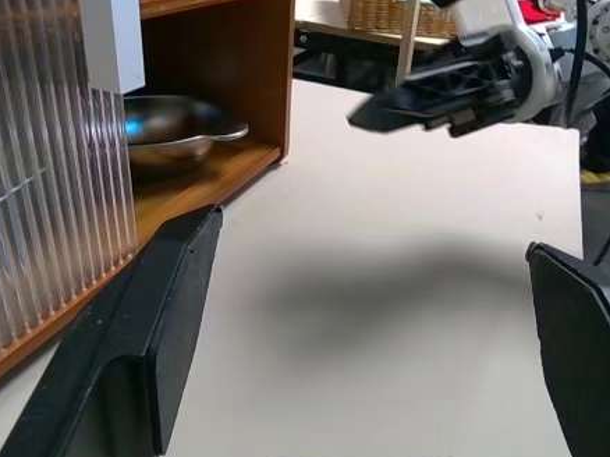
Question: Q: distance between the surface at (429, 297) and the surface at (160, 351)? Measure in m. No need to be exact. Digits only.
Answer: 0.31

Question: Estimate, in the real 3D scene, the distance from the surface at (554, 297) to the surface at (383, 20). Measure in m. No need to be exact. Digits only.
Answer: 1.18

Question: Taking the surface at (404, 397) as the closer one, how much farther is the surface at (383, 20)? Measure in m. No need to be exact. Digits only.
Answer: 0.88

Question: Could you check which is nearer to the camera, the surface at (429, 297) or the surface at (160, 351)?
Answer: surface at (160, 351)

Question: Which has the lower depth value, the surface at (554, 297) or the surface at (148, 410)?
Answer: surface at (148, 410)

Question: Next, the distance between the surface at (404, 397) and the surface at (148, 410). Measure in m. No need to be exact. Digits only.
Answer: 0.24

